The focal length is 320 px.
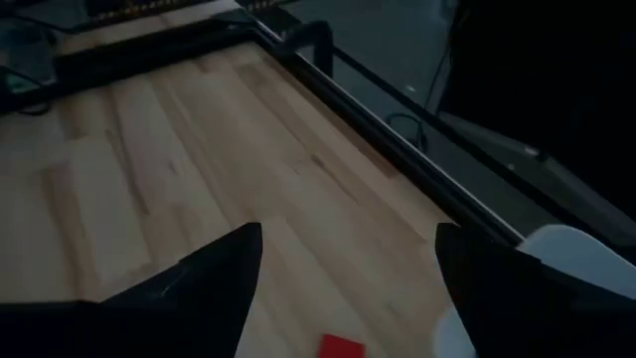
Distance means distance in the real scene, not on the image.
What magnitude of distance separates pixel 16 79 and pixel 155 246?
325 mm

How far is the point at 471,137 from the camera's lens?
1622mm

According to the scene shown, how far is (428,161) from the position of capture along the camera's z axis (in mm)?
335

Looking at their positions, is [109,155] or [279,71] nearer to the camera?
[109,155]

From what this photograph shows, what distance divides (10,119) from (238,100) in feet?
0.917

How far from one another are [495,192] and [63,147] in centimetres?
152.2

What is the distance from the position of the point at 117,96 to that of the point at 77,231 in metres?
0.212

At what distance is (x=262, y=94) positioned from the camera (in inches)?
17.02

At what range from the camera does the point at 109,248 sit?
28.5 centimetres

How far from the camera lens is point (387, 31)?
7.858 ft

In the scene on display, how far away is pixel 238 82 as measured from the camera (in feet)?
1.478

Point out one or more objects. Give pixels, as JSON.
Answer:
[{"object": "red block", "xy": [342, 347]}]

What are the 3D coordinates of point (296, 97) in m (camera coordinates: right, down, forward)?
(-0.032, -0.109, 0.429)

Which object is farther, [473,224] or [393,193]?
[393,193]

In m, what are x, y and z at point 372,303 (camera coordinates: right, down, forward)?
(0.041, 0.099, 0.257)

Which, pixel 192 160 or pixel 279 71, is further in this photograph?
pixel 279 71

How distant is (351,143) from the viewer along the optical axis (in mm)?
374

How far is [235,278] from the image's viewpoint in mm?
81
